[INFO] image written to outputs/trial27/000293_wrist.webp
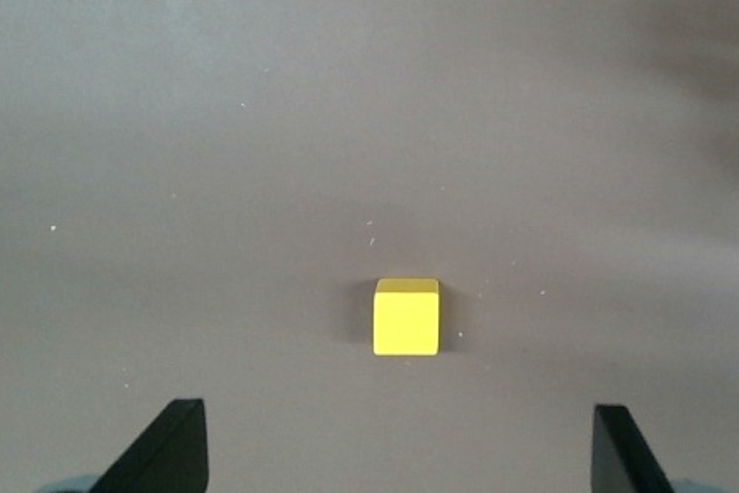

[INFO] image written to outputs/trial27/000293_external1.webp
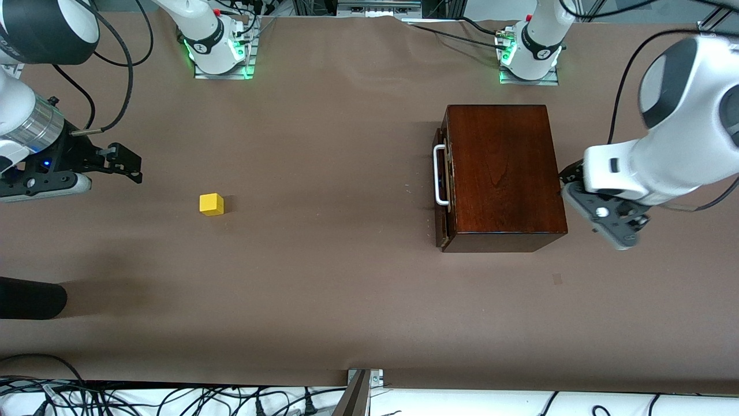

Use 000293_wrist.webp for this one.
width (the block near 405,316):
5 cm
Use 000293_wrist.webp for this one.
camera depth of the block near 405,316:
50 cm
